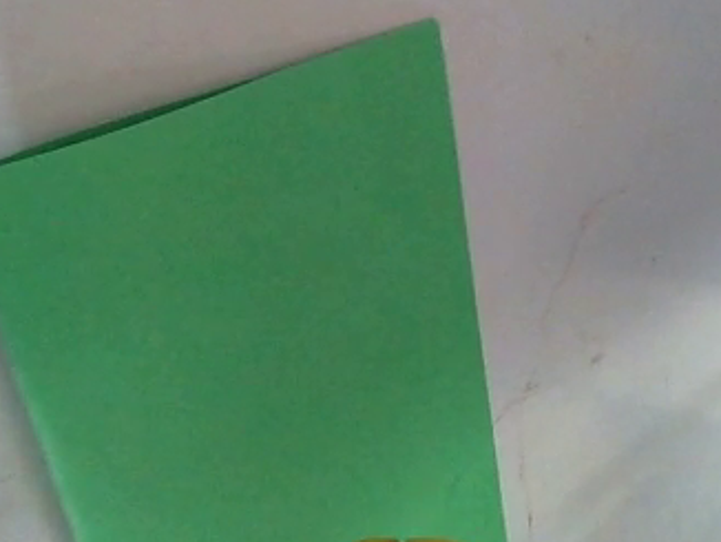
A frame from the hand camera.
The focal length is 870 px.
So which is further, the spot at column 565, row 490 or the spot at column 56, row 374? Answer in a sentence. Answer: In this photo, of the spot at column 565, row 490 and the spot at column 56, row 374, the more distant one is the spot at column 565, row 490.
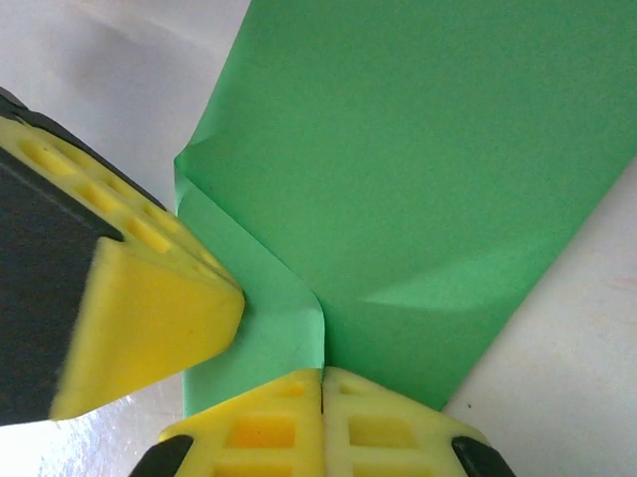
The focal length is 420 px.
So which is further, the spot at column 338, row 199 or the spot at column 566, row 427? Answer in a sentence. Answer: In this photo, of the spot at column 338, row 199 and the spot at column 566, row 427, the more distant one is the spot at column 338, row 199.
